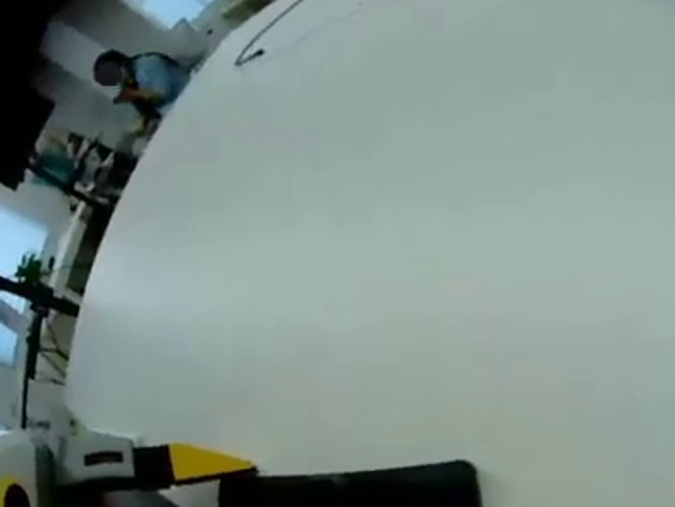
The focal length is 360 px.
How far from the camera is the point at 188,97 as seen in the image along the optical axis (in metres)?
0.819

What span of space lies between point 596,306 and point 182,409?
0.929 feet

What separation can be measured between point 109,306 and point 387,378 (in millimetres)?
525

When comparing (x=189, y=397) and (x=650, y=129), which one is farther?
(x=189, y=397)

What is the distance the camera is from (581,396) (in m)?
0.103

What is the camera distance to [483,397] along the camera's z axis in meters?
0.126

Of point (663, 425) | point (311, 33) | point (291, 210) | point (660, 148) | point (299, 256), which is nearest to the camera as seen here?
point (663, 425)

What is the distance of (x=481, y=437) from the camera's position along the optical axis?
11.9cm

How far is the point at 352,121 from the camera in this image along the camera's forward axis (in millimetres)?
272

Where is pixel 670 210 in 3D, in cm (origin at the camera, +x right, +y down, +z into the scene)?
(14.0, -2.9, 10.9)

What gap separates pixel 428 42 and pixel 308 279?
23.0 cm

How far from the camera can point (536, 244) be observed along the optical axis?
0.142m

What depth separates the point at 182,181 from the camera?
1.542 feet

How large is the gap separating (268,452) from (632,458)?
0.595 ft

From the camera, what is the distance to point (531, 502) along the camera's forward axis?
0.095m

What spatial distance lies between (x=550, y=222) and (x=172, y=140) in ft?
2.331

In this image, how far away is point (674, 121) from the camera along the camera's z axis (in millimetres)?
122

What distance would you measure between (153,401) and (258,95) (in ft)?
1.231

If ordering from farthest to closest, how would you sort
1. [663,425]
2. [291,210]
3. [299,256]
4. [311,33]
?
1. [311,33]
2. [291,210]
3. [299,256]
4. [663,425]

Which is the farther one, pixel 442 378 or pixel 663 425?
pixel 442 378

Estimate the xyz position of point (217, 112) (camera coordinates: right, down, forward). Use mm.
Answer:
(-199, -230, 533)

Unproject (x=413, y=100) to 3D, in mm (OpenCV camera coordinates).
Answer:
(48, -112, 242)

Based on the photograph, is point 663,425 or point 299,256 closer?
point 663,425
